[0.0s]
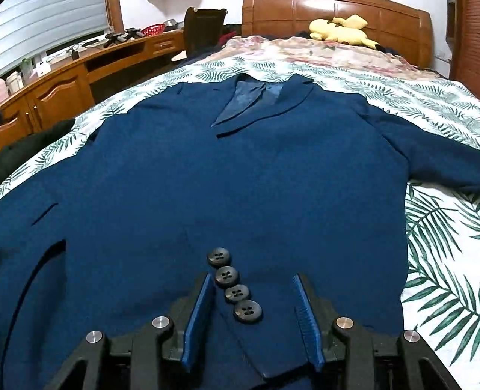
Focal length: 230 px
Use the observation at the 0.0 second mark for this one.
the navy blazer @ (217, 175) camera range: 20.8 centimeters.
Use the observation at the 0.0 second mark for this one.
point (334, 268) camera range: 11.9 centimeters.
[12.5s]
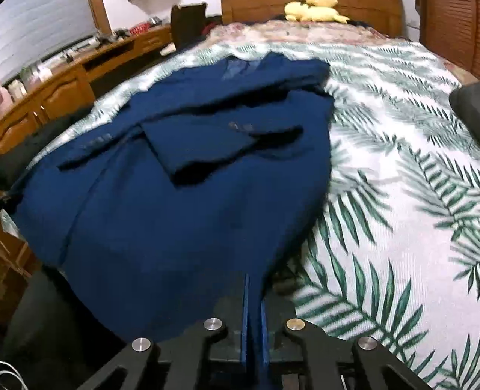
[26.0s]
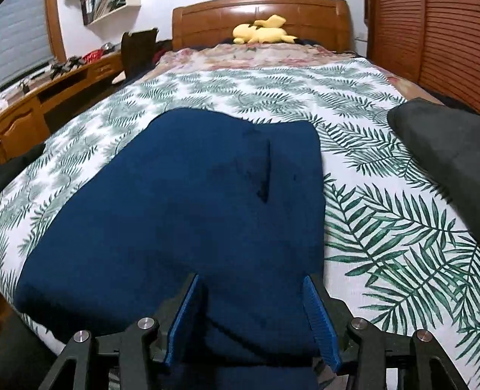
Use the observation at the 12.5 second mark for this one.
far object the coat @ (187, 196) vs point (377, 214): The coat @ (187, 196).
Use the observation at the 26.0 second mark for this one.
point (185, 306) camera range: 7.9 centimeters.
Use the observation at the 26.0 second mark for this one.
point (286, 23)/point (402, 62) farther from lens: Point (286, 23).
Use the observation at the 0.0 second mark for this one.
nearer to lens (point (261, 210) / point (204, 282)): Point (204, 282).
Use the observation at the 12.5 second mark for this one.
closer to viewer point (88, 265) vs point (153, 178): Point (88, 265).
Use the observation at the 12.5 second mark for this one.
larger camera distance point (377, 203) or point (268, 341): Point (377, 203).
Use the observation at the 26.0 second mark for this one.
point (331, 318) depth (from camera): 7.2 centimeters.
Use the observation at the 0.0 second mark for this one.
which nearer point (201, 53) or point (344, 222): Point (344, 222).
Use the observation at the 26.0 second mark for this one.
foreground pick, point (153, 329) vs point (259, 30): Point (153, 329).
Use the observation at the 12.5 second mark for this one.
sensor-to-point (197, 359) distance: 5.5 centimeters.
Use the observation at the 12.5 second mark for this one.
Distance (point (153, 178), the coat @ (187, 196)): 4.4 centimeters.
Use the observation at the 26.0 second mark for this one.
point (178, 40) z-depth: 158.9 centimeters.
